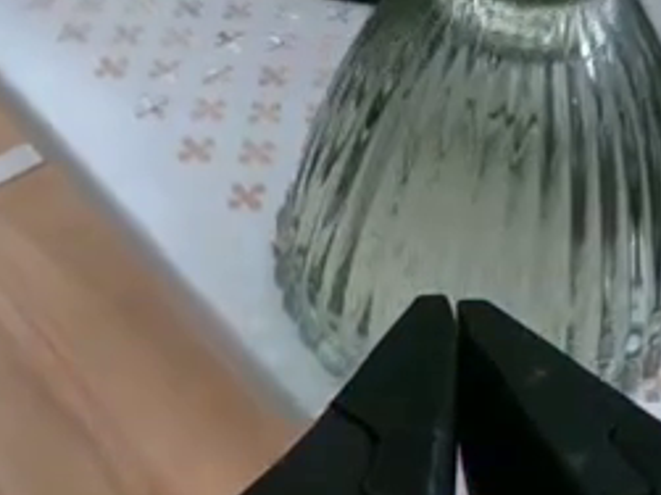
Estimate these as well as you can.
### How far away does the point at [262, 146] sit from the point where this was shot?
16.2cm.

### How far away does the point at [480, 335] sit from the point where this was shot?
9.1cm.

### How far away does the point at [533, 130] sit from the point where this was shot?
10.7cm.

